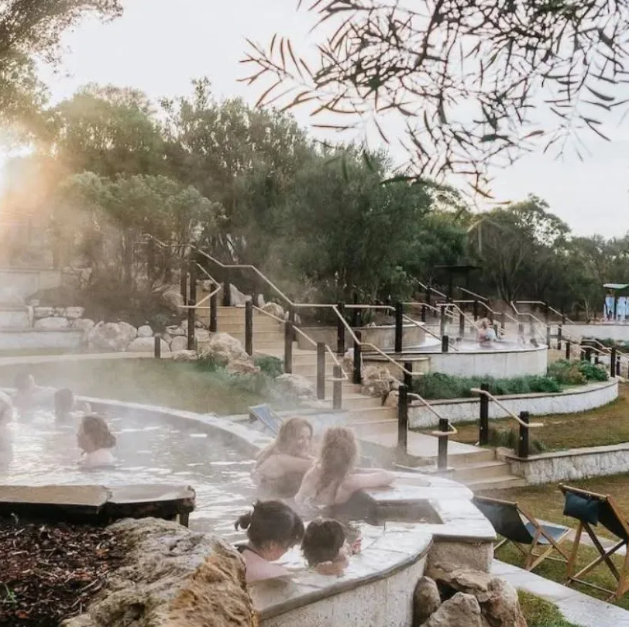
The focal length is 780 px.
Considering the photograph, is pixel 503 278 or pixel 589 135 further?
pixel 503 278

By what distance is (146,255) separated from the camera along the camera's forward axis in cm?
2163

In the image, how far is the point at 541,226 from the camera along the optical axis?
4200 cm

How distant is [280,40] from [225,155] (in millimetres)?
25079

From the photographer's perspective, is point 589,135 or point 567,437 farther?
point 567,437

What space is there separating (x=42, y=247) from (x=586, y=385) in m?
16.9

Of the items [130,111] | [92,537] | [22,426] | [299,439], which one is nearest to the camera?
[92,537]

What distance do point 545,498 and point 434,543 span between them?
6.71m

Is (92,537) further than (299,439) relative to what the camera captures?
No

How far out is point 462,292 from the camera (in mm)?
36191

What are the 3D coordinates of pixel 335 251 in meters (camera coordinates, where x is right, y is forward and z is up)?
(0.61, 22.20, 1.75)

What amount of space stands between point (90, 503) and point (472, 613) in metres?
2.11

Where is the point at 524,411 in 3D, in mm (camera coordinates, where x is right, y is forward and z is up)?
(4051, 14838, -1894)

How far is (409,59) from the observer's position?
2.54 metres

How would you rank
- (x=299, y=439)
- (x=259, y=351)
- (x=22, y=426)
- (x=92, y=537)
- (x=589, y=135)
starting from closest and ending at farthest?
(x=589, y=135), (x=92, y=537), (x=299, y=439), (x=22, y=426), (x=259, y=351)

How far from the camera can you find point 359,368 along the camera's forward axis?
1378 cm

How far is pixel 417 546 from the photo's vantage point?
4.33 metres

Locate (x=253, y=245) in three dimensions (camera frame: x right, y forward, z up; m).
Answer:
(-1.90, 24.52, 2.10)

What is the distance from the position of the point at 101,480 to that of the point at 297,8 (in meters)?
5.39

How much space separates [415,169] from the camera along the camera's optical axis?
2487 mm

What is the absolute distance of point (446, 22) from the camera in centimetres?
256

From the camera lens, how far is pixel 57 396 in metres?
9.08

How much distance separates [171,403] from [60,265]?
1206 centimetres
